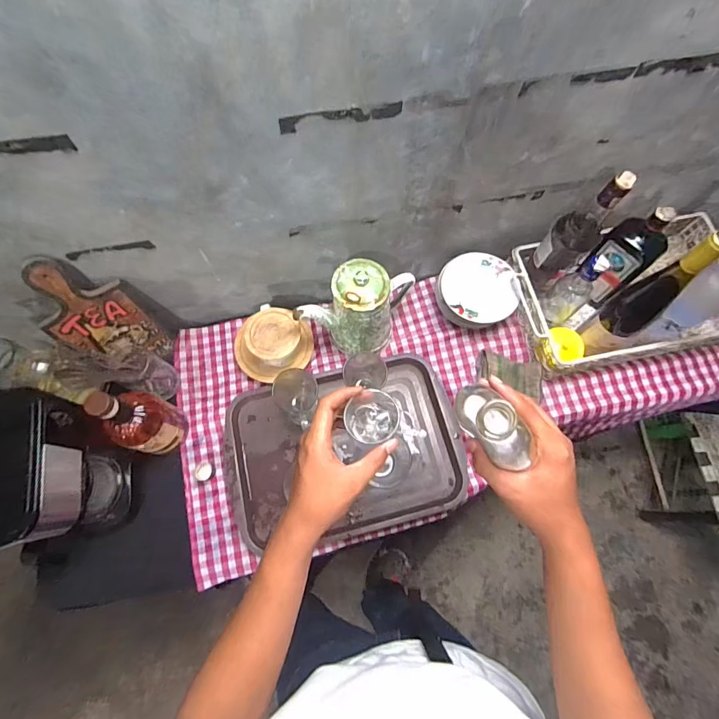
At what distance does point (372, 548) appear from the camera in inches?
53.93

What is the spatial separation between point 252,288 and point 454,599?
122.5 cm

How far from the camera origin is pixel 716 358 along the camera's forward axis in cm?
78.1

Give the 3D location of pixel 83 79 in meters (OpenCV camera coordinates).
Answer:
(-0.264, -0.268, 0.373)

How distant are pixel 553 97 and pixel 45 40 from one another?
1.804ft

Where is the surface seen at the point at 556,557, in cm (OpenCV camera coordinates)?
(18.1, 18.2, 35.9)

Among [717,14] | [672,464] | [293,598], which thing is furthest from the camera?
[672,464]

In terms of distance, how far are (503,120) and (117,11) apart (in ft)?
1.431

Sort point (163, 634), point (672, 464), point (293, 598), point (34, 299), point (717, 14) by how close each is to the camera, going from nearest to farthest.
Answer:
point (293, 598)
point (717, 14)
point (34, 299)
point (163, 634)
point (672, 464)

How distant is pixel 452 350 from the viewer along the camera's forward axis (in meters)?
0.797

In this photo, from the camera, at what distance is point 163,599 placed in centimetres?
131.2

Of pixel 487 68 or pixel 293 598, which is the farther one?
pixel 487 68

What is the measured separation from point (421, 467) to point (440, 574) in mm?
837

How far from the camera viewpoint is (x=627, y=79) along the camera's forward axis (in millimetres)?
496

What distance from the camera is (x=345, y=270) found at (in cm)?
65.1

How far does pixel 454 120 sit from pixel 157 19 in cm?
33.9

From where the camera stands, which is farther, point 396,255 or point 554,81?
point 396,255

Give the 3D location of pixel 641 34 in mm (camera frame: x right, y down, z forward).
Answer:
(323, -371, 447)

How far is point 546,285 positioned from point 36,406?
851 millimetres

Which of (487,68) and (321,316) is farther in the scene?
(321,316)

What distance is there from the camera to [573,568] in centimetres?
34.9

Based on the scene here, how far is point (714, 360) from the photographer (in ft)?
2.561

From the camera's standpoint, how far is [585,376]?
2.503ft
